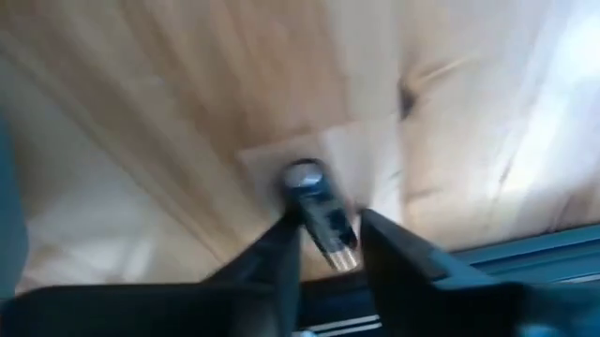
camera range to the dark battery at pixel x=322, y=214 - 4 inches
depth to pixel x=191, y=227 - 4 inches
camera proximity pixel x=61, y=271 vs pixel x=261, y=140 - pixel x=261, y=140
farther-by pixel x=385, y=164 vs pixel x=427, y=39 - 1 inch
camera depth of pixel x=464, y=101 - 3 inches
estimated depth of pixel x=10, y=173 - 3 inches
